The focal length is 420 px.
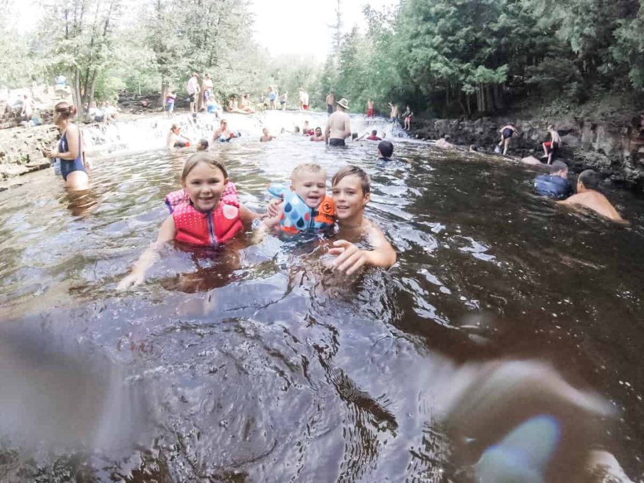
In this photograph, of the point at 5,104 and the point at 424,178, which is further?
the point at 5,104

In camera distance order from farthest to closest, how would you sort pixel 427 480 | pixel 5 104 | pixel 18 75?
pixel 5 104 > pixel 18 75 > pixel 427 480

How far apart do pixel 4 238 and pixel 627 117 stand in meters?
12.3

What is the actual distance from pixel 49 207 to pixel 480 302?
5.61 metres

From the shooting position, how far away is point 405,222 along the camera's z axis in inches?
199

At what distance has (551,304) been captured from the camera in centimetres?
304

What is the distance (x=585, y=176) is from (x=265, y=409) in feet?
21.8

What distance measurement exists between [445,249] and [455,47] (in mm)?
16357

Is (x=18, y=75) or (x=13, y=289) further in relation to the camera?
(x=18, y=75)

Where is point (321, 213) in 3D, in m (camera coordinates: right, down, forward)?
(-0.01, -0.28, 4.11)

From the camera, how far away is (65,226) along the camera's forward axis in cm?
474

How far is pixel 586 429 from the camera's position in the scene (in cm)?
190

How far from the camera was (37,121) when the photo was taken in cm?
1767

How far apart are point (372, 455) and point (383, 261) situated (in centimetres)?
179

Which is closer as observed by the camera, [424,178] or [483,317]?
[483,317]

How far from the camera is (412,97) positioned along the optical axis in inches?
990

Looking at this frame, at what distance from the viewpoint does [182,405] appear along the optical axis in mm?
2018

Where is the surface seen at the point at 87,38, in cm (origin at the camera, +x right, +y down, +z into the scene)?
(-1006, -873, 1794)

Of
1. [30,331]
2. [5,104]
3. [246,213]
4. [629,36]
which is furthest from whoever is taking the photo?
[5,104]

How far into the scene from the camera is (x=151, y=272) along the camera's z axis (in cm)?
327

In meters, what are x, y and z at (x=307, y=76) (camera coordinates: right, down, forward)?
(-2.03, -23.68, 59.94)

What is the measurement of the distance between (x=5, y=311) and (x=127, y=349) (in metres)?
1.05

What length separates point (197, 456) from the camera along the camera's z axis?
1757mm
